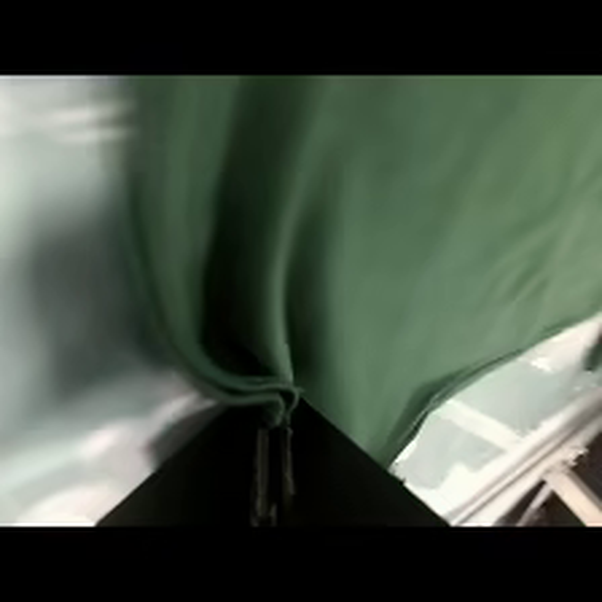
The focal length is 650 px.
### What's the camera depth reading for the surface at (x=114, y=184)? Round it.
approximately 11cm

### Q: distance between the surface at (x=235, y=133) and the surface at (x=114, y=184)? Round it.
approximately 3cm

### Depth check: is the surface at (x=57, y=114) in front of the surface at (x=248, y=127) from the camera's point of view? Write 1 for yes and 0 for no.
1

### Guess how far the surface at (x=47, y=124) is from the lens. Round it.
approximately 10cm

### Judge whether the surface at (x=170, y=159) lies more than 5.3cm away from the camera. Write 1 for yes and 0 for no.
1

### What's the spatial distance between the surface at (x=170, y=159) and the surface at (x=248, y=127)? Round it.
approximately 2cm

